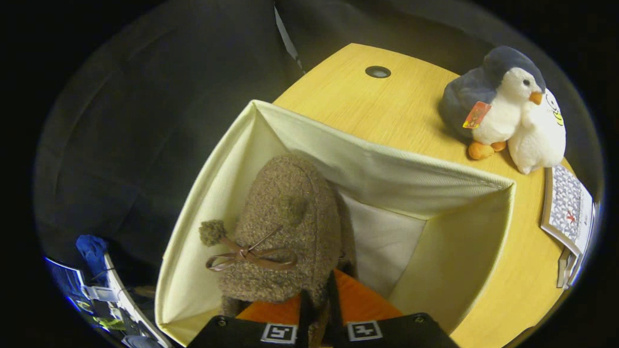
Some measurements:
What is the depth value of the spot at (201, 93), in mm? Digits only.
523
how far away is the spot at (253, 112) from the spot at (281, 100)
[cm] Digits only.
27.3
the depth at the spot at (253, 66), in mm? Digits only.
586
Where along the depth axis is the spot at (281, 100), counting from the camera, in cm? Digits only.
38.3
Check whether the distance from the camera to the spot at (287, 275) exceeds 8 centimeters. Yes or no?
yes
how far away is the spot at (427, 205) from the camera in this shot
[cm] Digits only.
15.8
